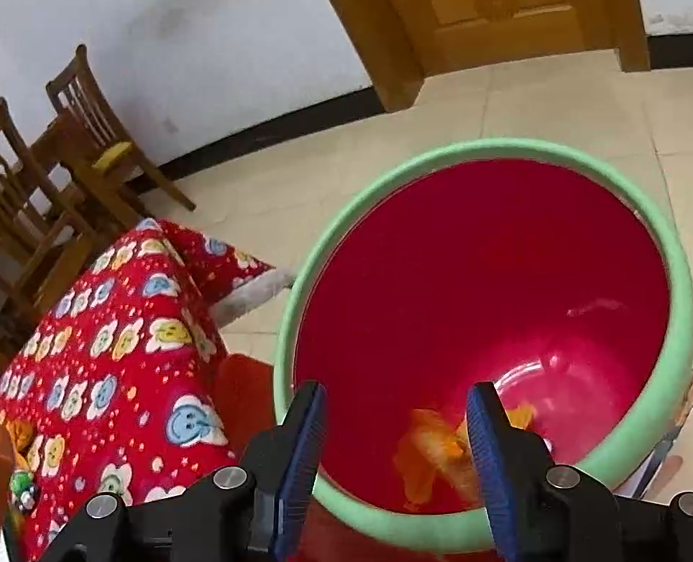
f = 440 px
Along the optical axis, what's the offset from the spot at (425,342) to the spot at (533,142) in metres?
-0.13
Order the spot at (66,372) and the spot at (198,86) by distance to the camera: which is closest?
spot at (66,372)
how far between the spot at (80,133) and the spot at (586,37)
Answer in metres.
1.99
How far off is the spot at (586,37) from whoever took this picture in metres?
1.26
